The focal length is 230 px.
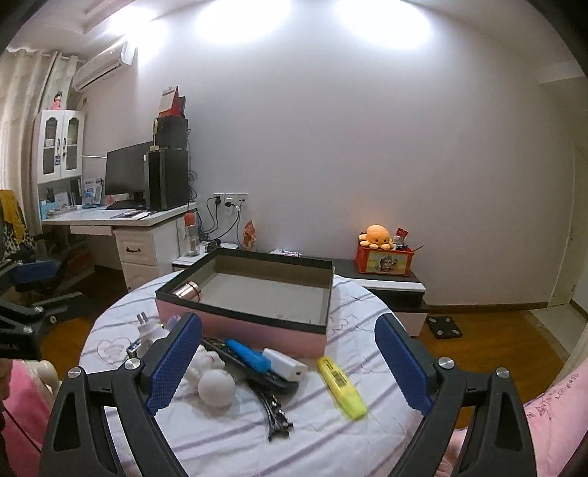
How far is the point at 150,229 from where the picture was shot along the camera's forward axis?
1031 mm

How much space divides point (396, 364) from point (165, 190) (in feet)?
4.58

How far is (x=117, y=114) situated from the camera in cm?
136.6

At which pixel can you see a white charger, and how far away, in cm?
(286, 364), 24.2 cm

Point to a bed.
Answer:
[329, 447]

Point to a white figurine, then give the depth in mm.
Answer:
(216,387), 197 mm

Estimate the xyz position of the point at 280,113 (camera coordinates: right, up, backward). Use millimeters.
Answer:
(-81, 784, -1310)

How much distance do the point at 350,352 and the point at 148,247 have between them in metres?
1.13

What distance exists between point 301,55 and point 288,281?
1462mm

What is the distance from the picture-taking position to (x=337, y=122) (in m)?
1.29

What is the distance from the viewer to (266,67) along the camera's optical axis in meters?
1.22

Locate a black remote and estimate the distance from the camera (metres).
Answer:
[269, 379], 0.224 metres

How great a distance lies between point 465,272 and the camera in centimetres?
146.3

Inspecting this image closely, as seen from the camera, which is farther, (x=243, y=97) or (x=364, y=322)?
(x=243, y=97)

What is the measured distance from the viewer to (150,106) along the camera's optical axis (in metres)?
1.34

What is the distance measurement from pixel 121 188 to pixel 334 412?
1.85 meters

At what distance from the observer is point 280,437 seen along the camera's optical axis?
17.0cm

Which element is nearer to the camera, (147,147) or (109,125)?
(147,147)

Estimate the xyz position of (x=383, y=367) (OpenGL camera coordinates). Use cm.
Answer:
(12.7, -17.7, -27.2)

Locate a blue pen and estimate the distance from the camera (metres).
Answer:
(250, 355), 0.243 metres

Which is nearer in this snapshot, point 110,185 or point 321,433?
point 321,433

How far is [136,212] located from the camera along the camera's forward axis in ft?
3.80

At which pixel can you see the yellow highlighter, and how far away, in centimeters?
(341,387), 22.9 centimeters
